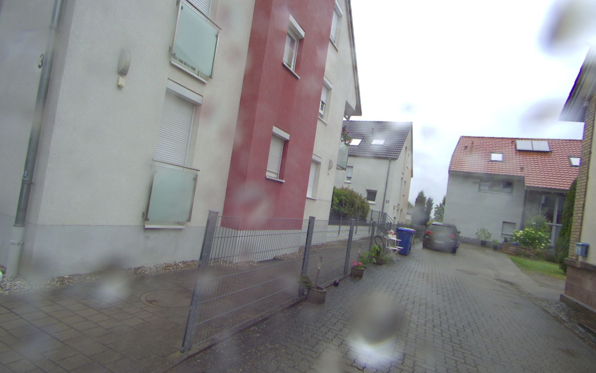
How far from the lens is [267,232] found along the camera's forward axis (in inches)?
322

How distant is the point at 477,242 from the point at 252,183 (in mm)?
24831

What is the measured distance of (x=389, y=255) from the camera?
9806mm

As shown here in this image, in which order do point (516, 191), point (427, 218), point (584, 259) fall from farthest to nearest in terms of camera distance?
point (427, 218)
point (516, 191)
point (584, 259)

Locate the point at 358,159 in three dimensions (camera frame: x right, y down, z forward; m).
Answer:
(5.05, -2.11, 26.30)

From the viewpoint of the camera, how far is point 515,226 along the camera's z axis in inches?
983

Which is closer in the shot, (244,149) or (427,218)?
(244,149)

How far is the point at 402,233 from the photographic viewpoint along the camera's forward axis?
13.3 metres

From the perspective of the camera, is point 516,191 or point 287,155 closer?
point 287,155

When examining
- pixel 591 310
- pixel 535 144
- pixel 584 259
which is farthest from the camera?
pixel 535 144

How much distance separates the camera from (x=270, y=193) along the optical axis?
26.6 ft

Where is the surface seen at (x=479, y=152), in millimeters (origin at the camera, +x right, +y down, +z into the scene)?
(16434, -2996, 28742)

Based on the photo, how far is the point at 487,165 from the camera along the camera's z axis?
26602 mm

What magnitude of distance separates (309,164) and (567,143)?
28.9 metres

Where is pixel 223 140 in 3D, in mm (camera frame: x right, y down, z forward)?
(-1673, -994, 7072)

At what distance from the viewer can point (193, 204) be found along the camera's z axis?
20.8 ft

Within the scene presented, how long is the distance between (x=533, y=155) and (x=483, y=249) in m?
11.8

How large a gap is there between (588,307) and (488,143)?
26149mm

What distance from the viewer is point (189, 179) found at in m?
6.37

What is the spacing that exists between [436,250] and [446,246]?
565 millimetres

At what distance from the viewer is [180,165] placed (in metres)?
6.31

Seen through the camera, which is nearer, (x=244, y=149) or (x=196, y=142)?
(x=196, y=142)

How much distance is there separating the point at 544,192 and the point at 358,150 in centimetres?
1403
